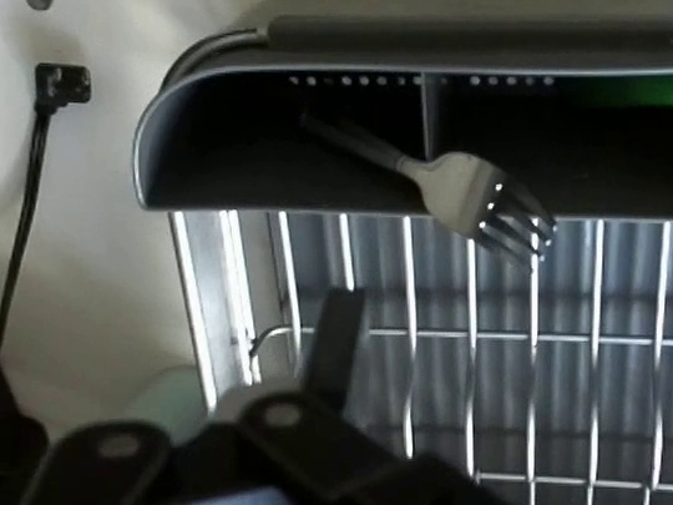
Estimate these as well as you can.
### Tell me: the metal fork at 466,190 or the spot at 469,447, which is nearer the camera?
the metal fork at 466,190

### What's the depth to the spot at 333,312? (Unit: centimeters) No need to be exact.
Around 15 cm.

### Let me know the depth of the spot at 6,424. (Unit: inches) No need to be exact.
Roughly 24 in from the viewpoint.

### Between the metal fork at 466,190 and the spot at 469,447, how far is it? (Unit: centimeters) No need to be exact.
Approximately 22 cm.

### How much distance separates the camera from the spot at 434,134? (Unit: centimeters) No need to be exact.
Estimated at 32 cm.

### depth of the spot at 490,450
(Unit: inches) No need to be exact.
The spot at 490,450 sits about 19 in away.

